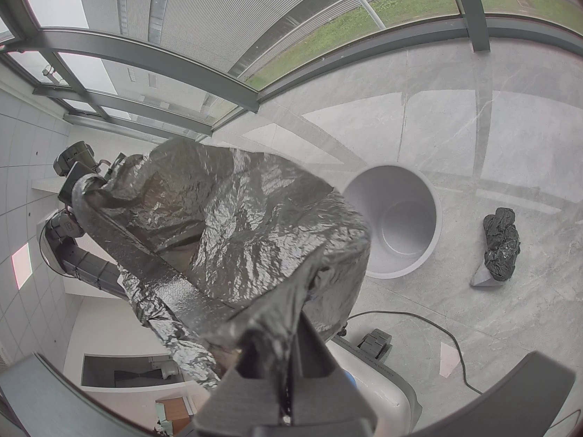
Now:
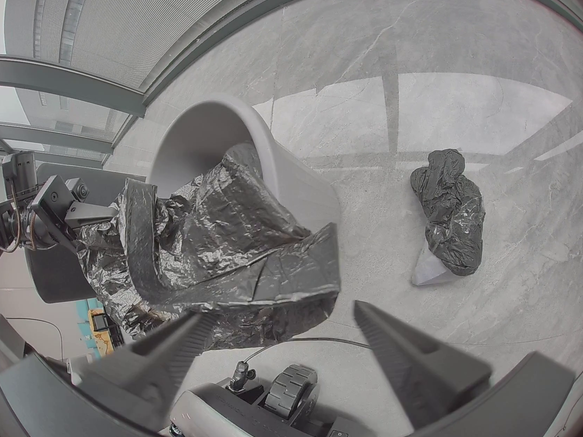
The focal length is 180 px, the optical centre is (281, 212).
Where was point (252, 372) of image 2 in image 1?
[344, 331]
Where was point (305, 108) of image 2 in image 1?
[425, 154]
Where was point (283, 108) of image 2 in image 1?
[408, 149]
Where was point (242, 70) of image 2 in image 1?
[372, 103]
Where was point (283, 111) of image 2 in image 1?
[408, 151]
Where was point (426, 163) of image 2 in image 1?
[494, 212]
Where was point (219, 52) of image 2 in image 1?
[345, 76]
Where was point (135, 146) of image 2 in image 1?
[246, 136]
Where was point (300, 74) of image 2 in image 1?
[423, 125]
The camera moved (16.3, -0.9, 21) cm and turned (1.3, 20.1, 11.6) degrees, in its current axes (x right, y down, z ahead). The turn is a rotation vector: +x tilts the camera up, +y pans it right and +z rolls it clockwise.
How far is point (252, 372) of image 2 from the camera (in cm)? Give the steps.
In image 1: (344, 331)
Lens distortion: too large to triangulate
Depth by eye: about 33.2 cm
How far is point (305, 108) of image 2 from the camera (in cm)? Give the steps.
In image 1: (425, 154)
Lens distortion: too large to triangulate
Depth by eye: about 35.5 cm
